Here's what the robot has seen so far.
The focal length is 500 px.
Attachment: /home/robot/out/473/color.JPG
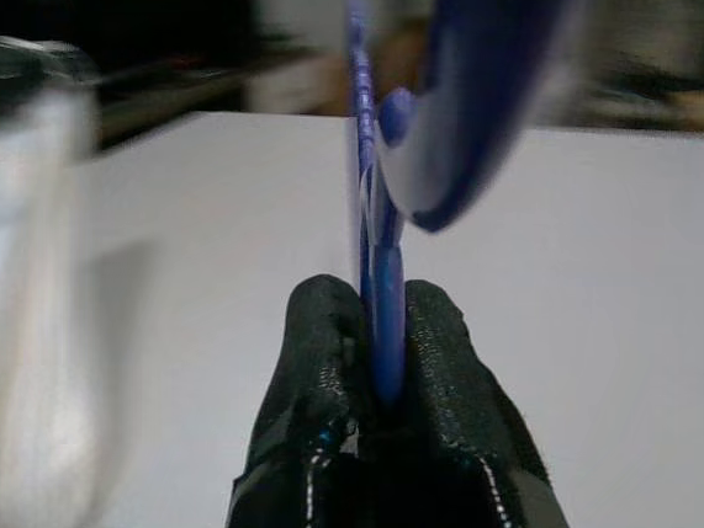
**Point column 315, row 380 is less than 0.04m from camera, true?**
Nope.

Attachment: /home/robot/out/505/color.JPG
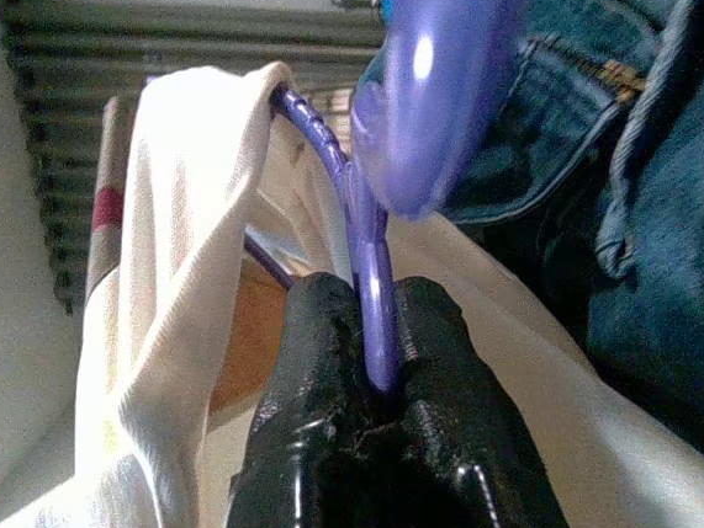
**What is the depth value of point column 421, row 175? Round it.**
Approximately 0.07m.

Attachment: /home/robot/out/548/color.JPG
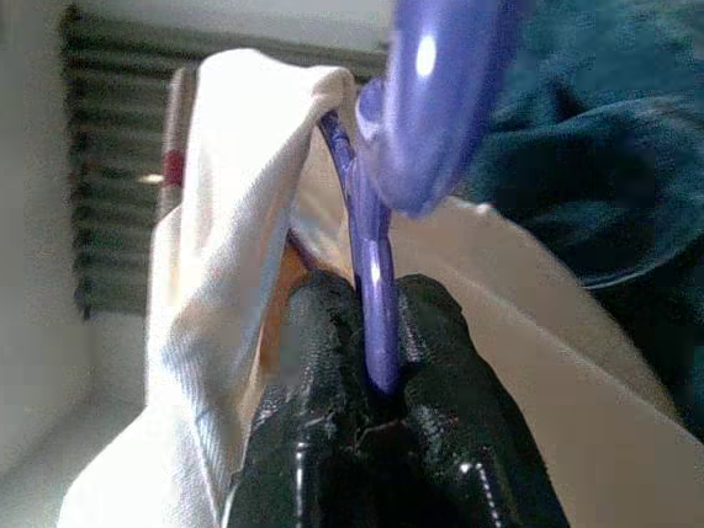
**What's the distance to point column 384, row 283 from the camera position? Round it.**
Approximately 0.07m.

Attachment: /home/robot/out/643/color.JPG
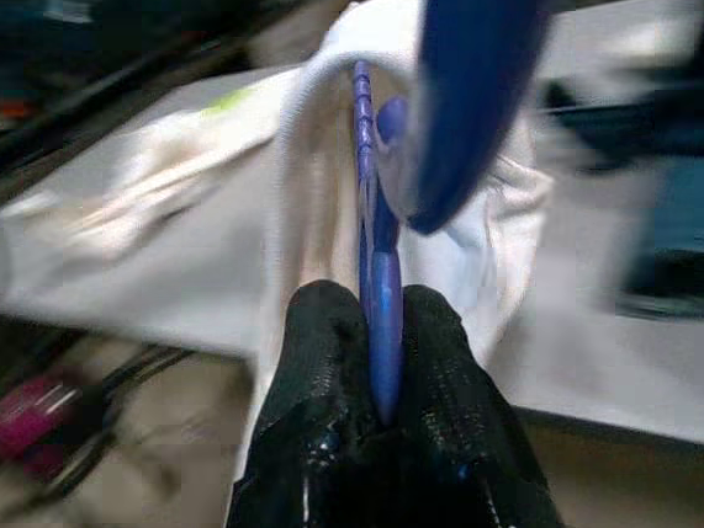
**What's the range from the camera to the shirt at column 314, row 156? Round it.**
Approximately 0.13m.

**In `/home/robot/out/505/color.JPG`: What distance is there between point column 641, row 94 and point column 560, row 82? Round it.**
Approximately 0.03m.

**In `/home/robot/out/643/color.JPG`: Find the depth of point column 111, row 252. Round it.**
Approximately 0.55m.

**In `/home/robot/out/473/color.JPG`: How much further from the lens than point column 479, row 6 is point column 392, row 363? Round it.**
Approximately 0.02m.

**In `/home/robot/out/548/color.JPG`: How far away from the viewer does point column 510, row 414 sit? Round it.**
Approximately 0.06m.

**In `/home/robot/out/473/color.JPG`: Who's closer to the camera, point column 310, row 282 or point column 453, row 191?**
Point column 453, row 191.

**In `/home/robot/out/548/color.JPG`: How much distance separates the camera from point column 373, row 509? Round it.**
Approximately 0.06m.

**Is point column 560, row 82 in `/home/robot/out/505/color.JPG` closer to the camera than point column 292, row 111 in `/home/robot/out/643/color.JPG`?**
Nope.

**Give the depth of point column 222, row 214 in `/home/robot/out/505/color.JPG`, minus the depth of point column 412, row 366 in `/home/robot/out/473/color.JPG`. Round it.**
0.05m.

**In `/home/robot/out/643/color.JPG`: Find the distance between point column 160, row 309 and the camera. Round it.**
Approximately 0.44m.

